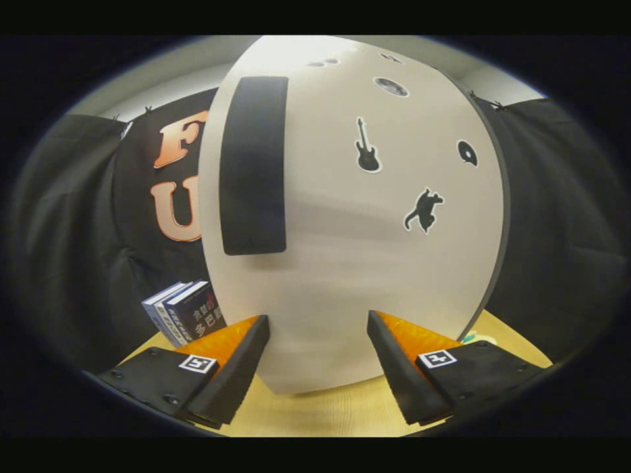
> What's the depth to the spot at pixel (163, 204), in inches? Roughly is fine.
25 inches.
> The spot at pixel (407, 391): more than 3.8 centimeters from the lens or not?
Yes.
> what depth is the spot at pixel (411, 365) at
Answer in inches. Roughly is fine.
3 inches.
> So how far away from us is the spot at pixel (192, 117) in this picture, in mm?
611 millimeters.
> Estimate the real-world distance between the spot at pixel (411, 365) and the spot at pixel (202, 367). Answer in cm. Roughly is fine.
10 centimeters.
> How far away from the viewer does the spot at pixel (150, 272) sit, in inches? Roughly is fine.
26 inches.
